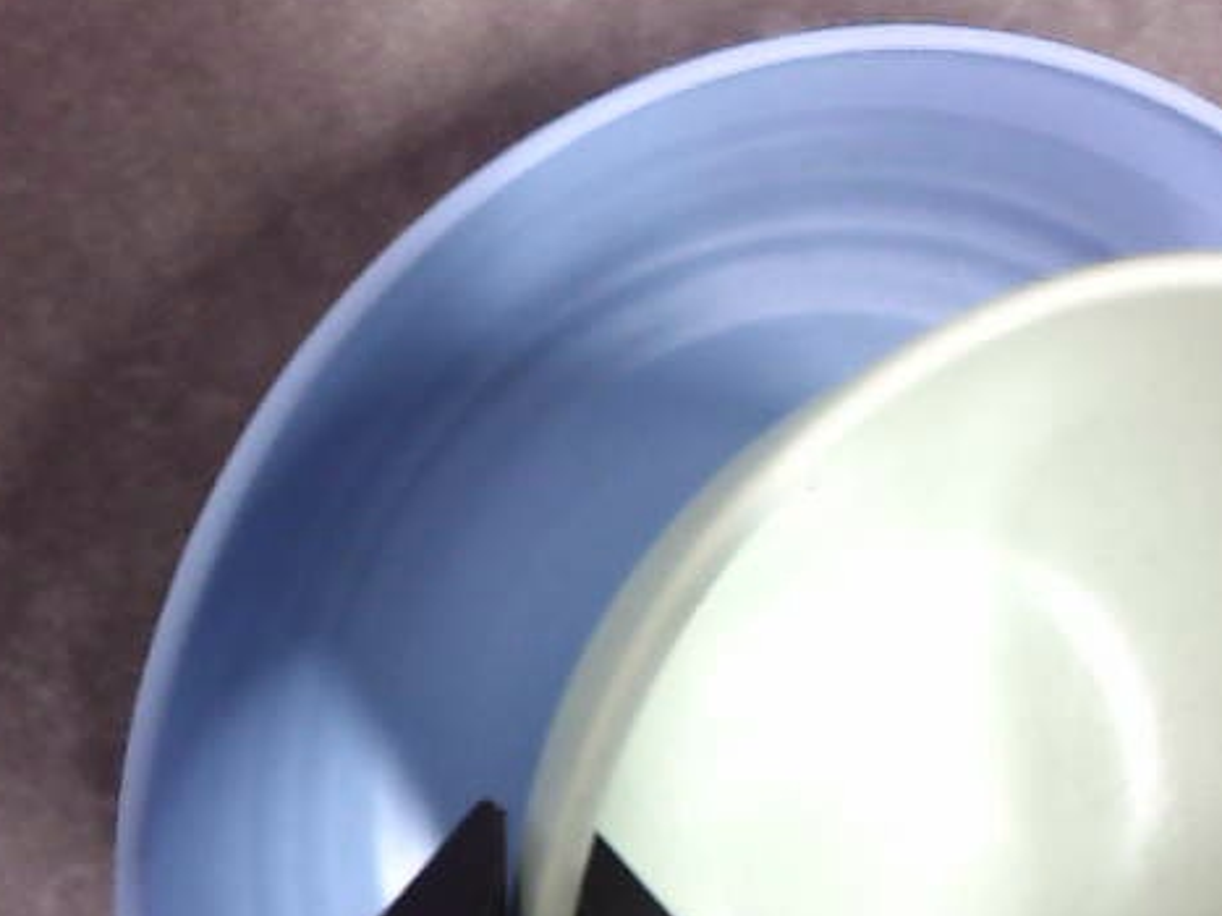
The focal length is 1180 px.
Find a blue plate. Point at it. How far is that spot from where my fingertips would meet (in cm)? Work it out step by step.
Where the fingertips would meet: pixel (536, 836), depth ≈ 12.3 cm
Blue plate: pixel (720, 236), depth ≈ 16.3 cm
Forward = object depth - fingertip depth = 16.3 - 12.3 = 4.0 cm
Right of the fingertips ≈ 2.6 cm
Down from the fingertips ≈ -7.3 cm
Total distance = sqrt(forward^2 + right^2 + down^2) = sqrt(4.0^2 + 2.6^2 + (-7.3)^2) = 8.7 cm
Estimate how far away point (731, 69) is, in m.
0.147
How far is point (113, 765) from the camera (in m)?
0.157
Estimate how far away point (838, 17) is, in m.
0.176
